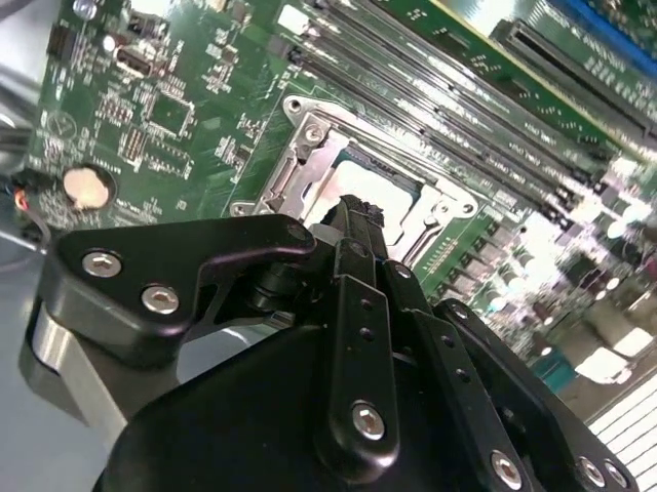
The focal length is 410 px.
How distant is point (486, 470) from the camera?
2.47 inches

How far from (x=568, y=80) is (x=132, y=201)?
0.197 m

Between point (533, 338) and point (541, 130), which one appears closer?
point (541, 130)

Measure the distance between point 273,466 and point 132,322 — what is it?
3.0 centimetres

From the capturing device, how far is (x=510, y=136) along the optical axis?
0.177 meters

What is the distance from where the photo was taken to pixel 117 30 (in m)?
0.158

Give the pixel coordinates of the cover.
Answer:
(300, 154)

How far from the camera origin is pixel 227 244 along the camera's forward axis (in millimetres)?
91

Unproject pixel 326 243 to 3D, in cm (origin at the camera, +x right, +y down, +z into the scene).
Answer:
(0.0, 0.0, 12.5)

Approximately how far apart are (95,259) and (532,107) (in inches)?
6.49

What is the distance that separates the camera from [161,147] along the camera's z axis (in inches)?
7.16

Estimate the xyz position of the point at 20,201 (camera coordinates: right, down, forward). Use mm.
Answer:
(-131, -18, 172)

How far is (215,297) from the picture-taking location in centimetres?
9.4

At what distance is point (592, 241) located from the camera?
0.204 m

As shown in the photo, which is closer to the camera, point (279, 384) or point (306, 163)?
point (279, 384)

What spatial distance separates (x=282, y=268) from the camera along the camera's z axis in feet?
0.345

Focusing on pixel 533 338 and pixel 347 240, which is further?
pixel 533 338

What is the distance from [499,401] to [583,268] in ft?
0.465
